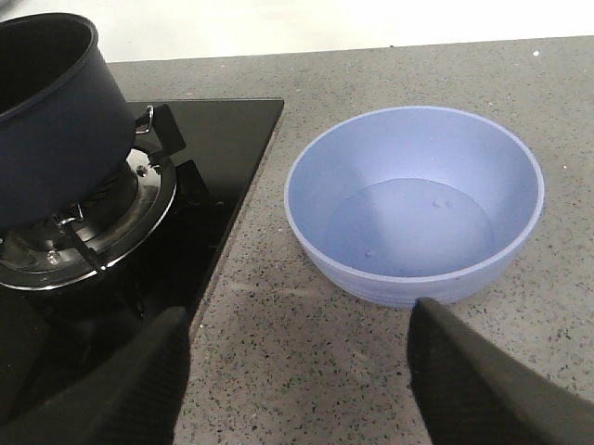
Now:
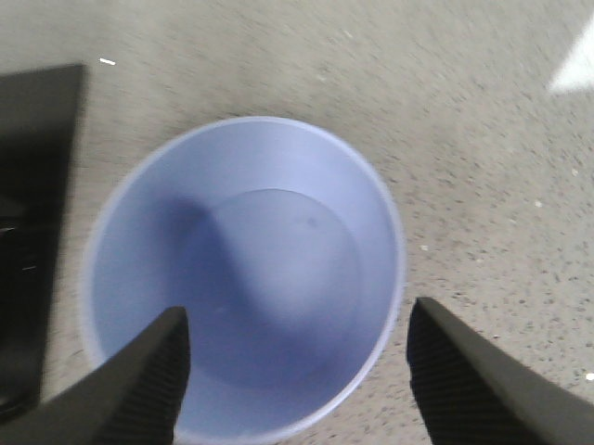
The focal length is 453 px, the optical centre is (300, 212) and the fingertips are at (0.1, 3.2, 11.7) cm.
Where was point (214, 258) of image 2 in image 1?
[367, 221]
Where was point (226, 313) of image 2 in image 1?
[375, 255]
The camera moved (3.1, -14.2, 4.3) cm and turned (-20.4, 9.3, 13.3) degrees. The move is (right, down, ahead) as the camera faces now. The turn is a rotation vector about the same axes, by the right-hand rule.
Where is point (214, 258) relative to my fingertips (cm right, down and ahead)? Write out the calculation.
Match in image 1: (367, 221)
Lens distortion: small
Corrected for the turn = (367, 221) rotated by (20.4, -9.3, -13.3) degrees = (275, 48)
Parallax in y = 48 − 258 = -210 px
Pixels from centre = 48 − 212 = -164 px
Depth = (focal length × move down − pixels from centre × move ahead) ÷ parallax = (453 × (-14.2) − (-164) × 4.3) ÷ (-210) = (-6432.6 − (-705.2)) ÷ (-210) = -5727.4 ÷ (-210) = 27.3 cm
Right of the camera = (x − centre x) × depth ÷ focal length = (214 − 300) × 27.3 ÷ 453 = -5.2 cm
Down from the camera = (y − centre y) × depth ÷ focal length = (258 − 212) × 27.3 ÷ 453 = 2.8 cm
From the fingertips = (right, down, depth) − fingertips = (-5.2, 2.8, 27.3) − (0.1, 3.2, 11.7) = (-5.3, -0.4, 15.6) cm
Between the fingers? no
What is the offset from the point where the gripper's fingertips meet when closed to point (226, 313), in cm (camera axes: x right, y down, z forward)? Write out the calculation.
Match in image 1: (375, 255)
Lens distortion: small
Corrected for the turn = (375, 255) rotated by (20.4, -9.3, -13.3) degrees = (291, 82)
Parallax in y = 82 − 313 = -231 px
Pixels from centre = 82 − 212 = -130 px
Depth = (focal length × move down − pixels from centre × move ahead) ÷ parallax = (453 × (-14.2) − (-130) × 4.3) ÷ (-231) = (-6432.6 − (-559)) ÷ (-231) = -5873.6 ÷ (-231) = 25.4 cm
Right of the camera = (x − centre x) × depth ÷ focal length = (226 − 300) × 25.4 ÷ 453 = -4.1 cm
Down from the camera = (y − centre y) × depth ÷ focal length = (313 − 212) × 25.4 ÷ 453 = 5.7 cm
From the fingertips = (right, down, depth) − fingertips = (-4.1, 5.7, 25.4) − (0.1, 3.2, 11.7) = (-4.2, 2.5, 13.7) cm
Between the fingers? no
